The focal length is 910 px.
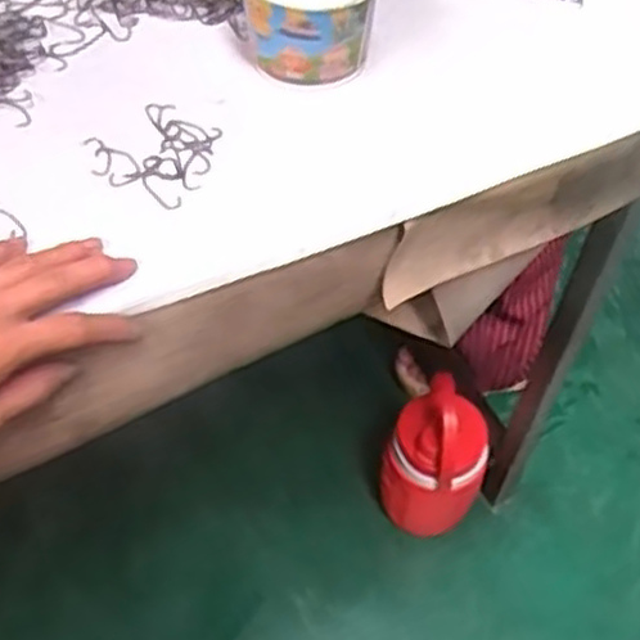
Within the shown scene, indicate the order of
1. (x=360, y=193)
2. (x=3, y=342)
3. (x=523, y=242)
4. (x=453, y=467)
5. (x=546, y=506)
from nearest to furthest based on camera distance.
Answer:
(x=3, y=342), (x=360, y=193), (x=523, y=242), (x=453, y=467), (x=546, y=506)

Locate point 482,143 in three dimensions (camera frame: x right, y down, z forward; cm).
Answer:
(10.5, -11.5, 58.5)

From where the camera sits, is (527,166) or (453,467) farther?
(453,467)

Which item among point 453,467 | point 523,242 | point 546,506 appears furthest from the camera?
point 546,506

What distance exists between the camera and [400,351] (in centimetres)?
132.9

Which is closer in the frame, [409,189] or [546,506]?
[409,189]

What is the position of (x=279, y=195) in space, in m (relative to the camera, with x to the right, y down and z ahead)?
(-0.024, -0.074, 0.545)

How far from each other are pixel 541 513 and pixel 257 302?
82.5 centimetres

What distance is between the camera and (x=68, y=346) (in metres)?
0.472

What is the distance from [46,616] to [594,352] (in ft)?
2.746

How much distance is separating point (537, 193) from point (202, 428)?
28.60 inches

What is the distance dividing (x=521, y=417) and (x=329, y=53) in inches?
23.40

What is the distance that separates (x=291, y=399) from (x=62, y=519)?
0.325 m

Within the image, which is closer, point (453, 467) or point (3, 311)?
point (3, 311)

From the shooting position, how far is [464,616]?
1166 millimetres

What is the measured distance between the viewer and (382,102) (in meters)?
0.596

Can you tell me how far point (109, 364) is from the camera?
517 millimetres

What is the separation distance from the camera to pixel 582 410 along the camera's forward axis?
1.337 m

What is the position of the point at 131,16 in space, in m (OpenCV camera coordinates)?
(-0.131, -0.211, 0.629)

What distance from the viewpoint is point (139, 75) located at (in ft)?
1.952

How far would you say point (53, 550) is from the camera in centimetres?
115.8

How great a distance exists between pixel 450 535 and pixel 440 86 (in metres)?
0.782

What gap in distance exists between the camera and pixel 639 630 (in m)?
1.161
